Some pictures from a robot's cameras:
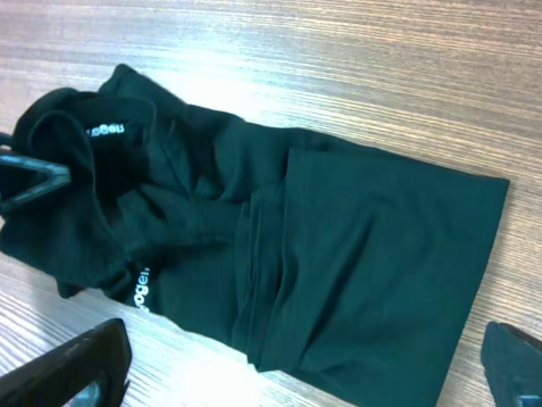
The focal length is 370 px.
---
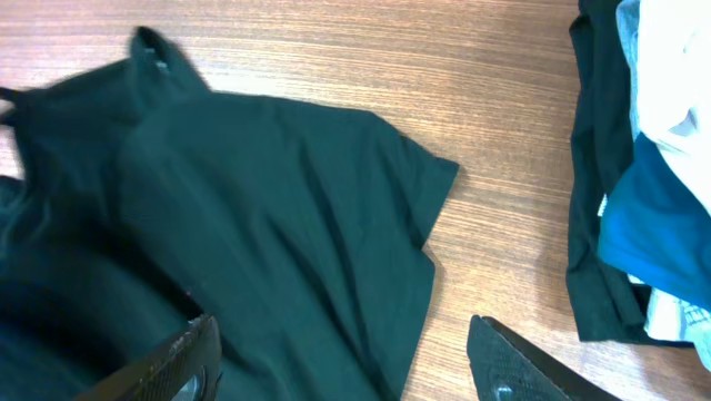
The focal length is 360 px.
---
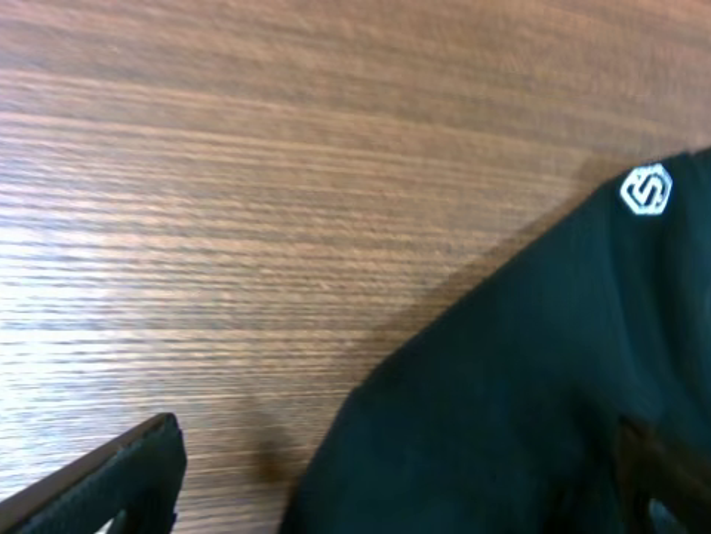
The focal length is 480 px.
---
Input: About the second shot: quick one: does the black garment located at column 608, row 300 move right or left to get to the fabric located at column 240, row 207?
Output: left
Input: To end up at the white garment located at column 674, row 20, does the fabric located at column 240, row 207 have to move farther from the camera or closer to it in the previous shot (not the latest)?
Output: closer
